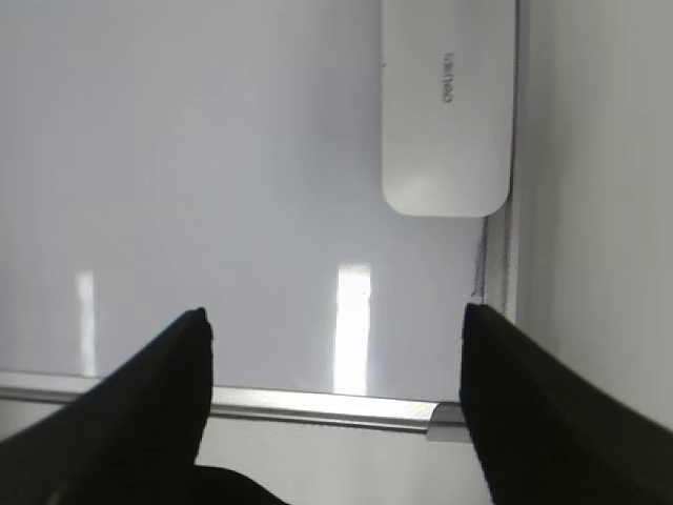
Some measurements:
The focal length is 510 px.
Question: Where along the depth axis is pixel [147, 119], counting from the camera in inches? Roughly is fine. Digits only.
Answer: 12

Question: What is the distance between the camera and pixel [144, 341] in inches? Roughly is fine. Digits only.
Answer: 12

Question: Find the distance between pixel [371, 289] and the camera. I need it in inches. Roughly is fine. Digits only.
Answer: 11

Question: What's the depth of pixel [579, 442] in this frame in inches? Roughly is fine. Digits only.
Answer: 3

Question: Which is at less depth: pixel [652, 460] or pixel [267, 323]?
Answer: pixel [652, 460]

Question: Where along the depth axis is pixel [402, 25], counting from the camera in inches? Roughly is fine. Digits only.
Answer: 10

